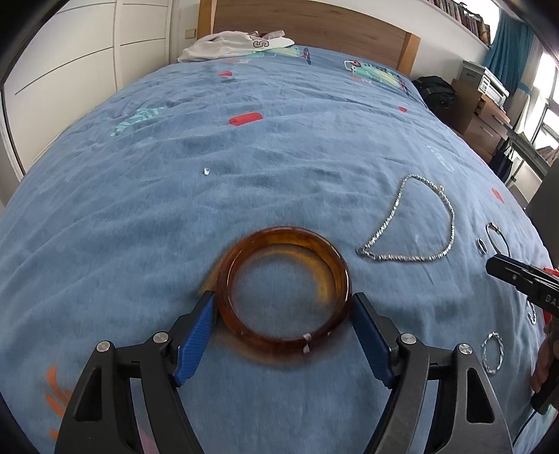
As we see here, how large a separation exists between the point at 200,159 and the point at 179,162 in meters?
0.020

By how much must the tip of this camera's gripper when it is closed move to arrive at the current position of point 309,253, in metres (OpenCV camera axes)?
(0.016, -0.025, 0.002)

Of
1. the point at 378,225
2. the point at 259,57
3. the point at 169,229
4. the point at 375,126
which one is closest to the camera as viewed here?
the point at 169,229

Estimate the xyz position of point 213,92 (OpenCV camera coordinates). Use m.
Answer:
(-0.131, -0.271, 0.318)

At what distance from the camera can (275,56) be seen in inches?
30.32

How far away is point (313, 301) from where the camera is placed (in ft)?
0.376

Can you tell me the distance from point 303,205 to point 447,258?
13.5 cm

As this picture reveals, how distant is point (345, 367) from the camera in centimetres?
9.5

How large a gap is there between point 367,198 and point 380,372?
14.4 cm

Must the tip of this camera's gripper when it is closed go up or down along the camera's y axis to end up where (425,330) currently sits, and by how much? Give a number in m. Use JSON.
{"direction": "down", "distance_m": 0.026}

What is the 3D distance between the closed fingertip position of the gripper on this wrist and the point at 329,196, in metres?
0.086

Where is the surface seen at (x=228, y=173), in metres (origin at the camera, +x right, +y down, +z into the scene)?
(-0.046, -0.054, 0.169)

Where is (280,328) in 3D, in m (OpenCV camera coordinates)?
(-0.002, 0.047, 0.104)

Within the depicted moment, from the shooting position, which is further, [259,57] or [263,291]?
[259,57]

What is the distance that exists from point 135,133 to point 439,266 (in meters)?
0.363

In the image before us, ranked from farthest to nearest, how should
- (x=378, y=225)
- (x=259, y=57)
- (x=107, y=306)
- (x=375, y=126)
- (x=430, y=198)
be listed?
(x=259, y=57) > (x=375, y=126) > (x=430, y=198) > (x=378, y=225) > (x=107, y=306)

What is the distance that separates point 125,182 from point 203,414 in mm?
184

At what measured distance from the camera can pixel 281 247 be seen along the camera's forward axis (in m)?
0.133

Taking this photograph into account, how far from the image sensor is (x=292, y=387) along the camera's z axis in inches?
3.39

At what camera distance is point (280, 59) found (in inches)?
29.22

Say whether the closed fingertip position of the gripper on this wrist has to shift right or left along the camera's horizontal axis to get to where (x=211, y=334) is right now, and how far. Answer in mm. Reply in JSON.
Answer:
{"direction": "left", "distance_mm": 36}

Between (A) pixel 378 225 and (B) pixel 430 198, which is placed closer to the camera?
(A) pixel 378 225

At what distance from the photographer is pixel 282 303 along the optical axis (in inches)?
4.42

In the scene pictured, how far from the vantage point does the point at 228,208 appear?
0.145m

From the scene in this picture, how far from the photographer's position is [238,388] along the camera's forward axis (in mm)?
82

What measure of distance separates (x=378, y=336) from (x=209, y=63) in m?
0.955

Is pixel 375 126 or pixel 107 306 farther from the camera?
pixel 375 126
